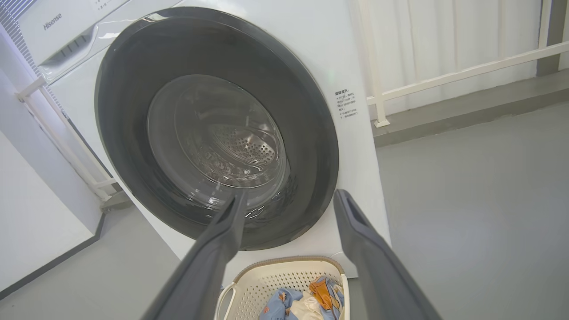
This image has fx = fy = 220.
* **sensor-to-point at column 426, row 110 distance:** 110.6 cm
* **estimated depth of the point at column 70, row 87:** 41.1 cm
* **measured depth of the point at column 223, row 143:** 46.8 cm
